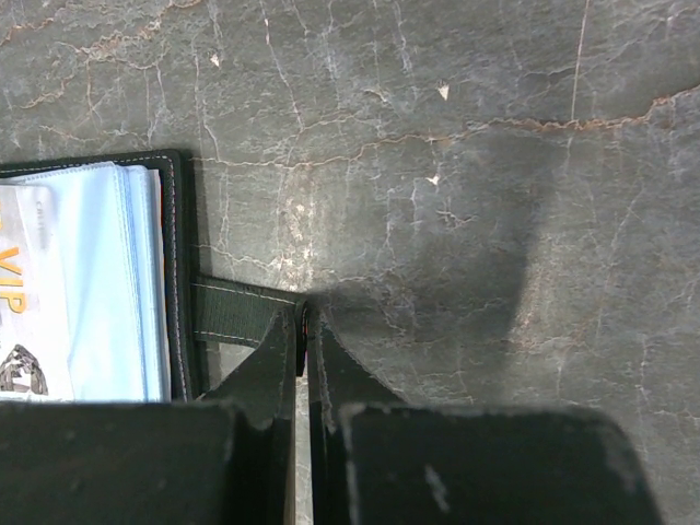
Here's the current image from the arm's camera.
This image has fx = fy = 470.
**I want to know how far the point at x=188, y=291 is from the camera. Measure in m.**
0.158 m.

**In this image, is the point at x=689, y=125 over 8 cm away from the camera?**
Yes.

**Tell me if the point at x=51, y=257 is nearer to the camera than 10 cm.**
No.

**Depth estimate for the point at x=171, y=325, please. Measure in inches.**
6.1 in.

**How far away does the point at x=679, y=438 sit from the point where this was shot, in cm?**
13.3 cm.

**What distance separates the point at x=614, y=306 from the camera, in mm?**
132 mm.

